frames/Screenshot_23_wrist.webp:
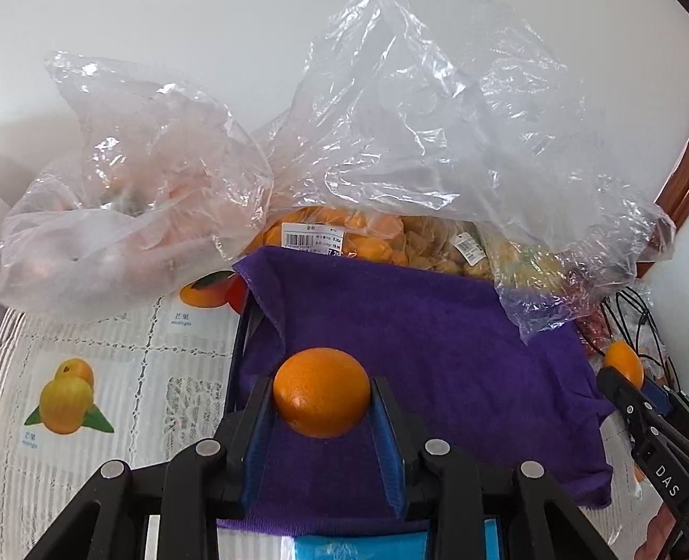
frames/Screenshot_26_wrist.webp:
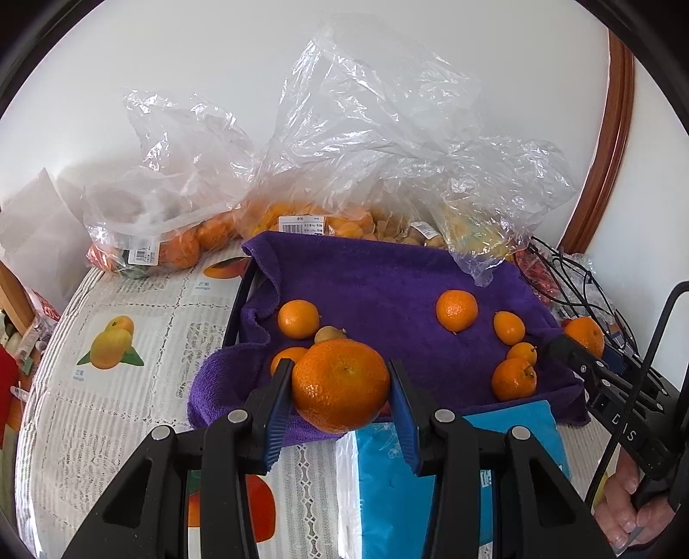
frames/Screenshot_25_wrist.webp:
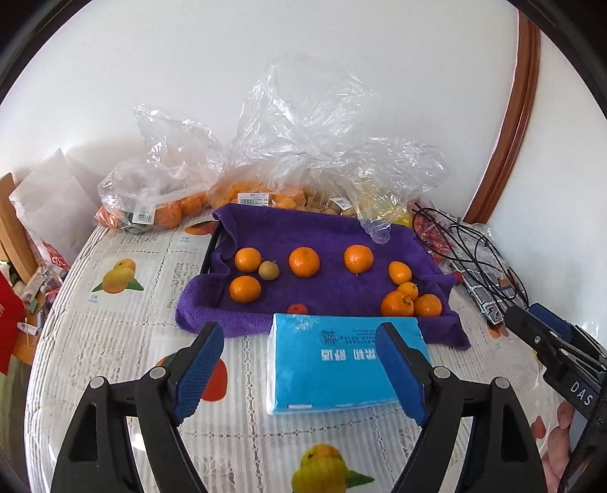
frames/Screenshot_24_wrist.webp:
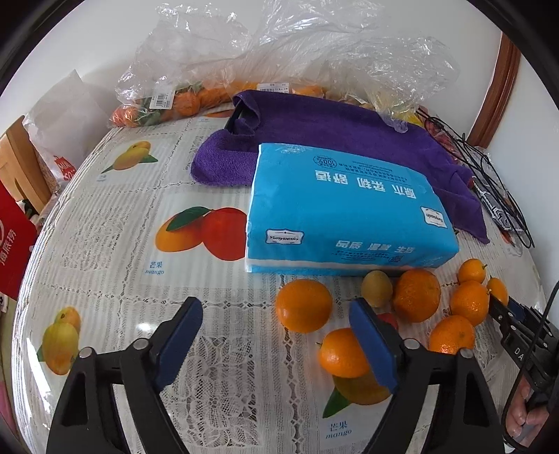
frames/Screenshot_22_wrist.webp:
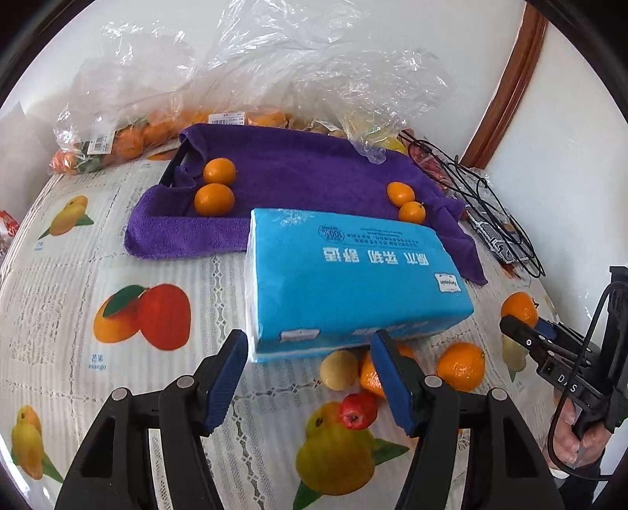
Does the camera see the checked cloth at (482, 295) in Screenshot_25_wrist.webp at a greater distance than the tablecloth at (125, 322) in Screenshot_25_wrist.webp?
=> yes
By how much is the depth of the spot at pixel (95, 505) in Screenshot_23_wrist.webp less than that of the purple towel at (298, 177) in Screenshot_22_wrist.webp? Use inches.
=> 9.2
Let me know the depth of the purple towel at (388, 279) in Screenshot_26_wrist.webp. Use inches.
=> 11.7
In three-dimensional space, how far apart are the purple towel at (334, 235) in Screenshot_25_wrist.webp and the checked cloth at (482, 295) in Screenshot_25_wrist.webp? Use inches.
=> 12.0
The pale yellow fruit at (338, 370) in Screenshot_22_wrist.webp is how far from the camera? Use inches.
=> 5.3
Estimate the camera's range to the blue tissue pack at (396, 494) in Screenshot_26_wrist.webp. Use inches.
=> 3.8
